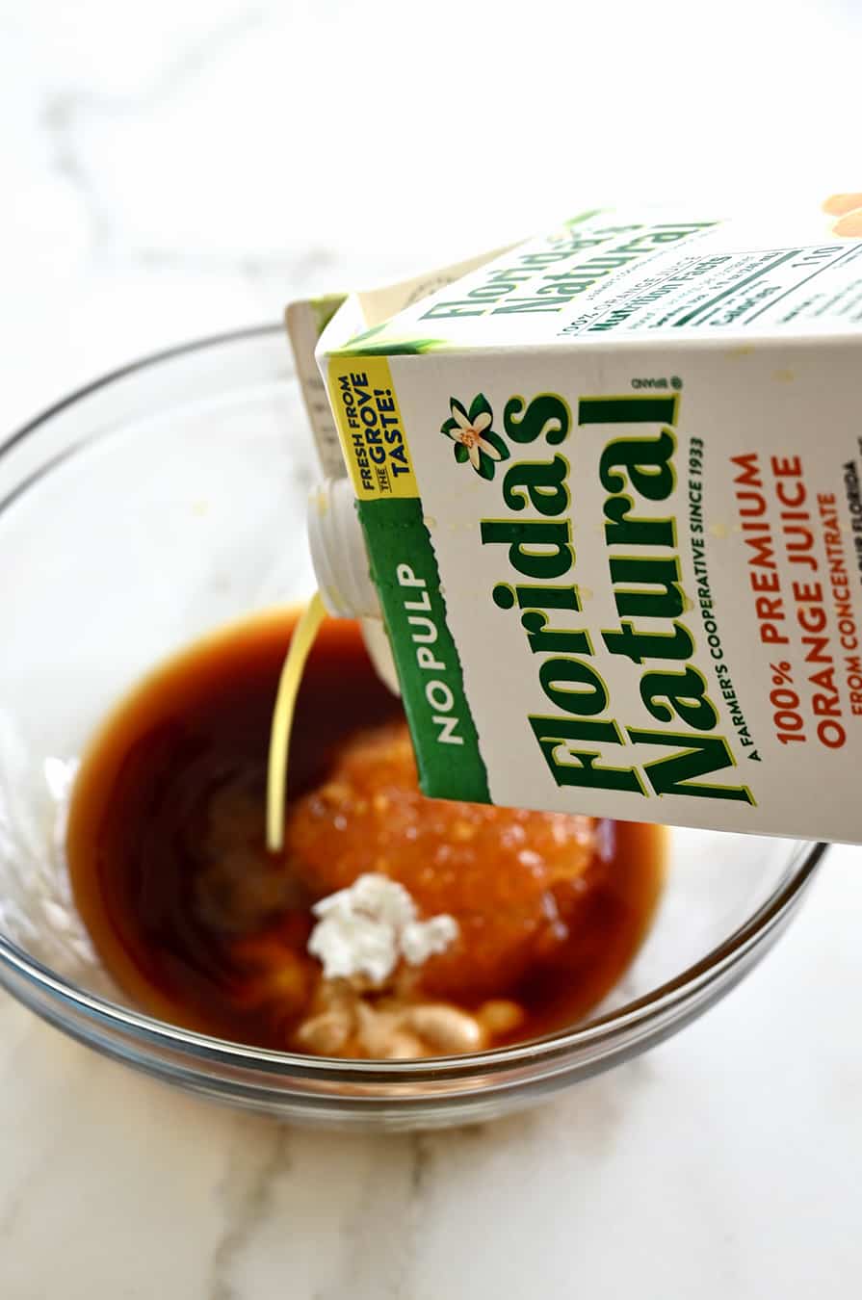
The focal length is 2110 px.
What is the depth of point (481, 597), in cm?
36.4
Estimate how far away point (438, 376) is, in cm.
34.7
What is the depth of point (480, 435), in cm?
35.0
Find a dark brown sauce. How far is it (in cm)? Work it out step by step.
Pixel: (214, 814)
Edge pixels: (78, 783), (639, 939)
Size in pixels = sqrt((639 - 78)^2 + (939 - 783)^2) = 582 px
True size ≈ 13.3 cm
Depth = focal length * true size / size in pixels = 2110 * 13.3 / 582 = 48.2 cm
